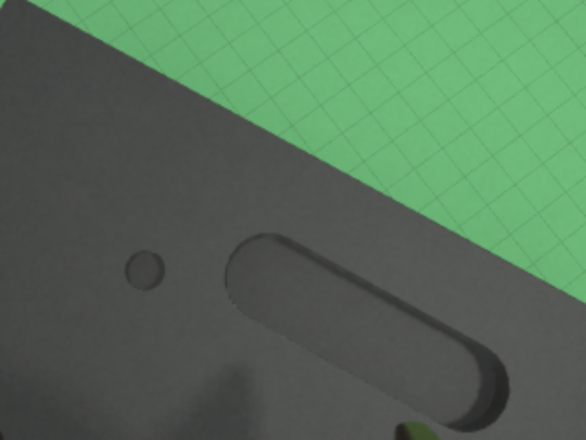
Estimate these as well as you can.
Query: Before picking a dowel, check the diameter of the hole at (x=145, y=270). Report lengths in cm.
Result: 1
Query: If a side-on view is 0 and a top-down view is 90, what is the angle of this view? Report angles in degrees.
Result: 81
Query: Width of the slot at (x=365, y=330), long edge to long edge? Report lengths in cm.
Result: 2
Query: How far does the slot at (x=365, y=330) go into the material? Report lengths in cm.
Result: 1
